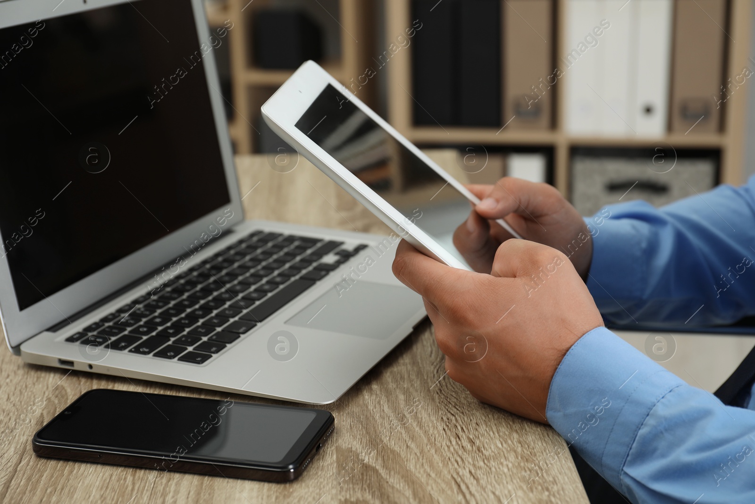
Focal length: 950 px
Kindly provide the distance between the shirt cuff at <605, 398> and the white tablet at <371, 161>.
20.6 centimetres
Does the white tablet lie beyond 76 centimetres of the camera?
No
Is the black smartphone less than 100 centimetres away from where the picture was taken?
Yes
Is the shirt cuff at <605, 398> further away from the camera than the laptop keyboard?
No
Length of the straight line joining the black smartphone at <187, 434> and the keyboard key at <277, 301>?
15.1 centimetres
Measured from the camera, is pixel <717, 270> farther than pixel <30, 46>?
Yes
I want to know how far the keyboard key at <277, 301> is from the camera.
62.8 centimetres
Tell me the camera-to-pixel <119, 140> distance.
65.4 centimetres
